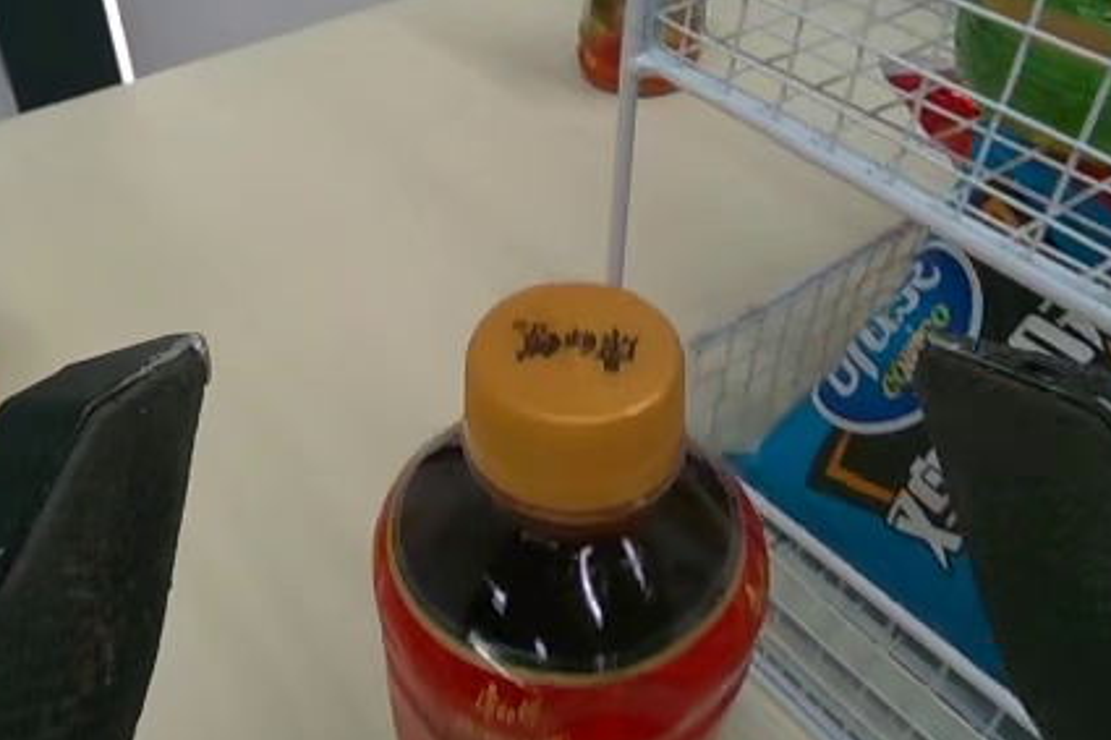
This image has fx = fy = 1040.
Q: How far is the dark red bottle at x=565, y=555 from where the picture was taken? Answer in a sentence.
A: Seen from the camera, the dark red bottle at x=565, y=555 lies at a depth of 14.7cm.
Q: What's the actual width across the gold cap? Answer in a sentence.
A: The real-world width of the gold cap is close to 2.9cm.
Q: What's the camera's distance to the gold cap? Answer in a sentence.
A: From the lens, the gold cap is about 13.7cm away.
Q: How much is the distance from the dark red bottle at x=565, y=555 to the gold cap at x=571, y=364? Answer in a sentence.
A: The straight-line distance between the dark red bottle at x=565, y=555 and the gold cap at x=571, y=364 is 2.9cm.
